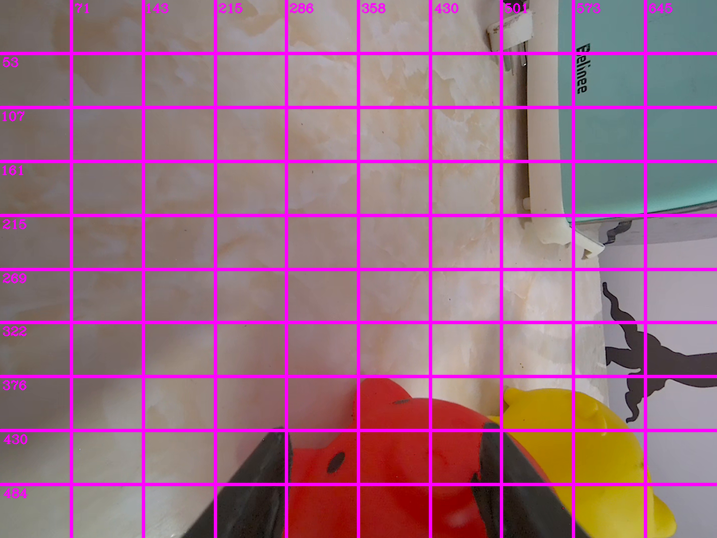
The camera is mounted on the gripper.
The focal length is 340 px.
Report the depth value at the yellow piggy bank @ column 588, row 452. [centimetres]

Roughly 21.2 centimeters

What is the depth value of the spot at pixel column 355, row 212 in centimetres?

Roughly 17.9 centimeters

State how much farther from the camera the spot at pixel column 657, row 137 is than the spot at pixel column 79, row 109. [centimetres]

Roughly 14.7 centimeters

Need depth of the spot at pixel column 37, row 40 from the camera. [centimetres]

Roughly 9.8 centimeters

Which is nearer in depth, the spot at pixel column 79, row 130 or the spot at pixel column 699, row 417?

The spot at pixel column 79, row 130

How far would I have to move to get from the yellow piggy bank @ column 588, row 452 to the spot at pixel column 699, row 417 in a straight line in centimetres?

Roughly 58.3 centimeters

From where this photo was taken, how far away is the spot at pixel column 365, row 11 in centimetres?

Roughly 18.4 centimeters

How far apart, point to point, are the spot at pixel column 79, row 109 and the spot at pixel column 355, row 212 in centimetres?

Roughly 11.1 centimeters

